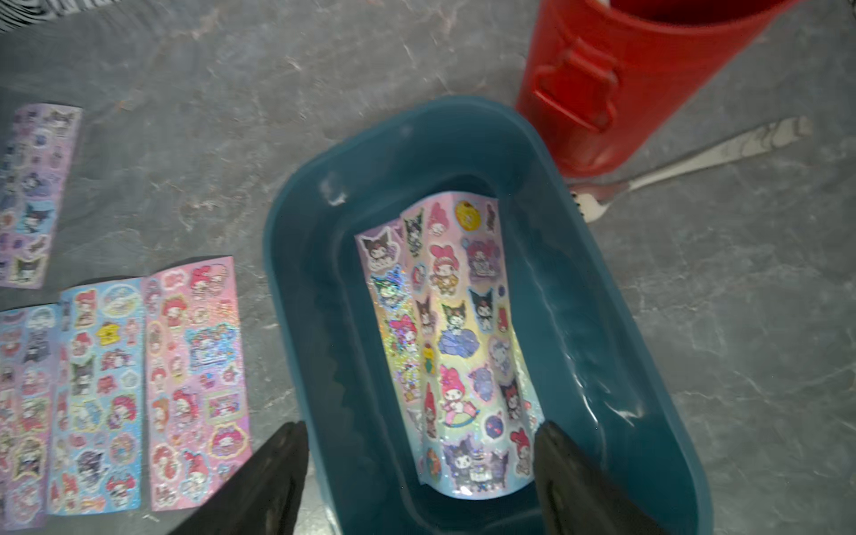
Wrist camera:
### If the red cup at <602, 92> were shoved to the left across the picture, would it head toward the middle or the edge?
The middle.

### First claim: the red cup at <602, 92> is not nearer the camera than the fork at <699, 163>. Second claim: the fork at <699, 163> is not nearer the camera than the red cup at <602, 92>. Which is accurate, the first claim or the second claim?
The second claim.

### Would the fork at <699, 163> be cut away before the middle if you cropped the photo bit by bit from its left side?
No.

